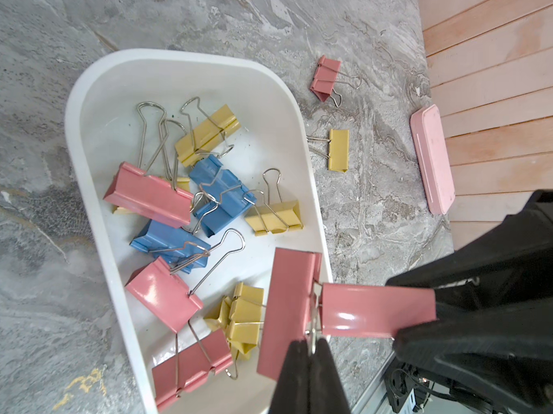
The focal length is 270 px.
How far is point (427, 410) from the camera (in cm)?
50.6
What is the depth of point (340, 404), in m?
0.064
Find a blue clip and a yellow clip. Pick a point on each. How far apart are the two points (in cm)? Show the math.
Blue clip: pixel (159, 236), depth ≈ 19.3 cm
Yellow clip: pixel (205, 137), depth ≈ 20.8 cm
Difference across the image ≈ 7.4 cm
Depth difference = 20.8 - 19.3 = 1.5 cm
Distance = sqrt(difference across the image^2 + depth difference^2) = sqrt(7.4^2 + 1.5^2) = 7.6 cm
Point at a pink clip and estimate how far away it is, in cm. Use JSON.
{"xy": [140, 193], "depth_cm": 18.0}
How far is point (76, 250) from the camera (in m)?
0.181
